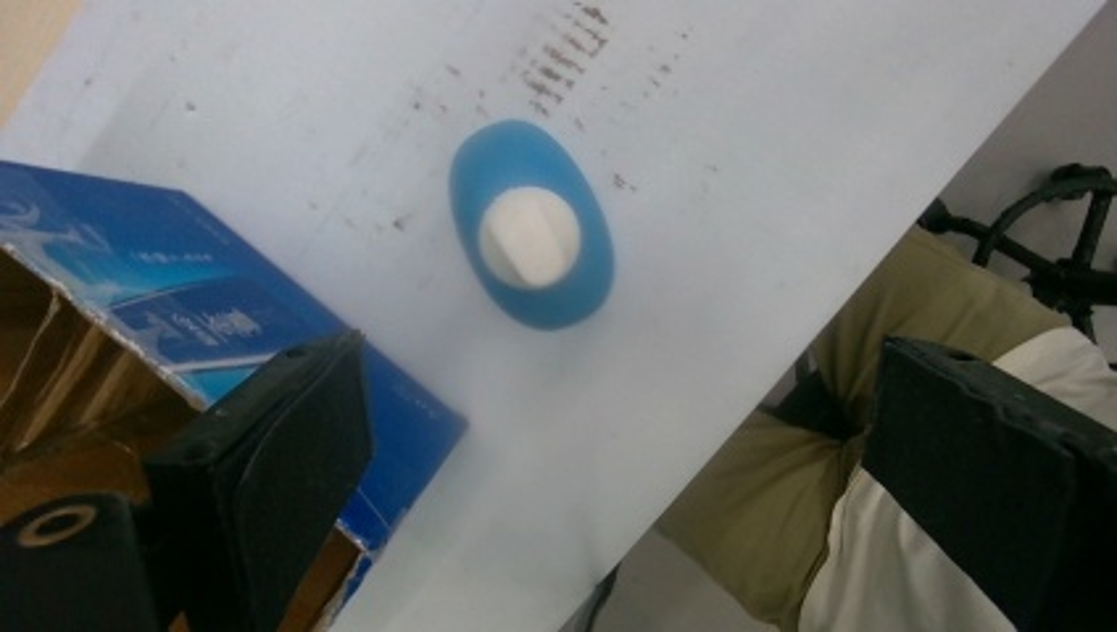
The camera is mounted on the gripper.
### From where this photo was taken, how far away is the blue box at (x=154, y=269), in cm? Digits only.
26.8

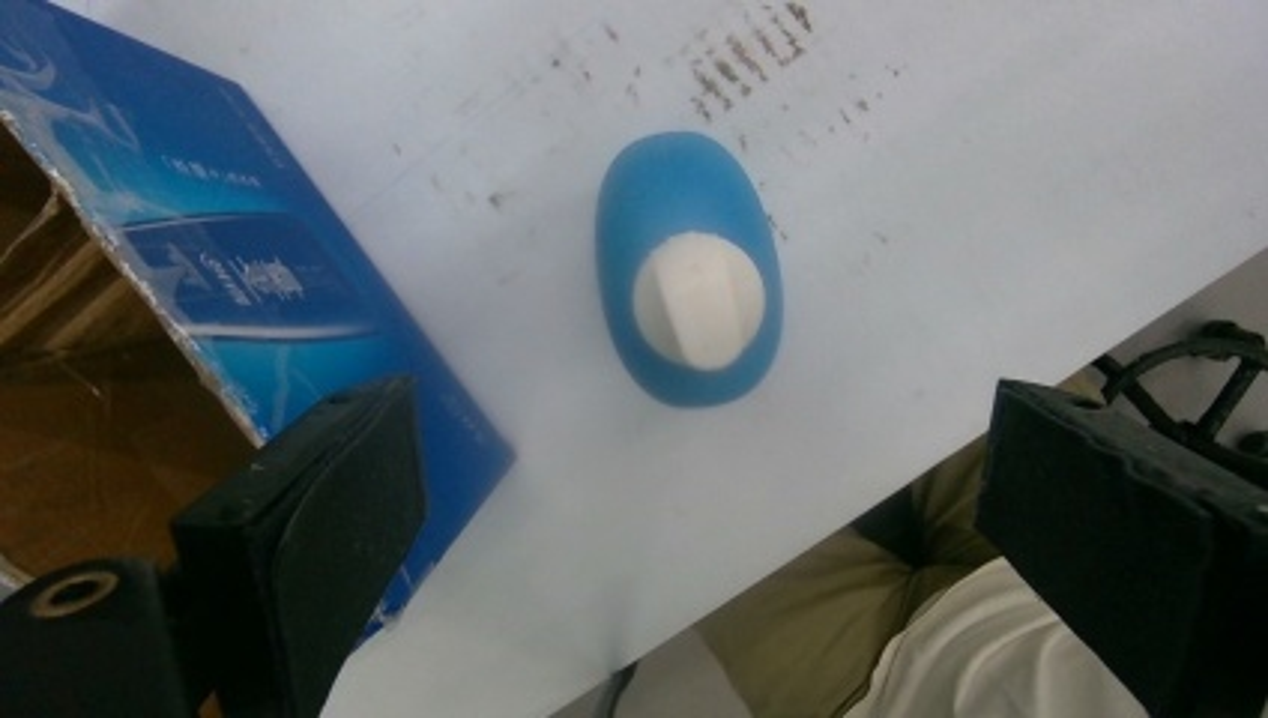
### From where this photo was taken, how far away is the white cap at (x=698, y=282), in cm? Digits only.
15.4

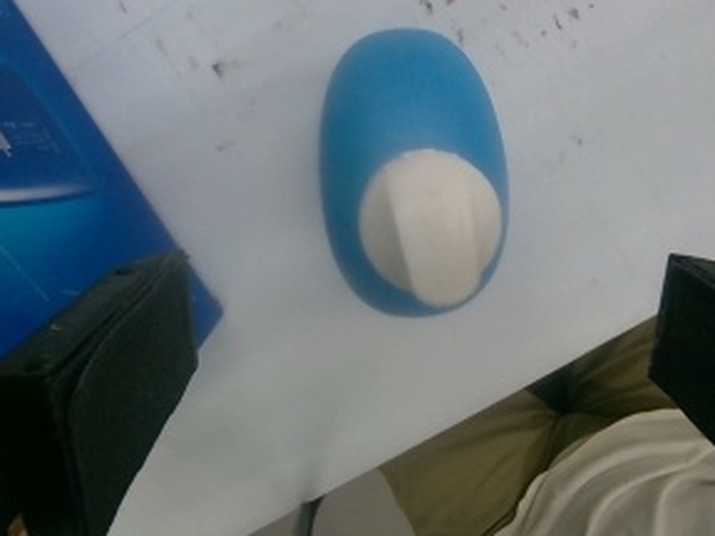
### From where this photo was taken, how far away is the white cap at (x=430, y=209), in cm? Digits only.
11.5

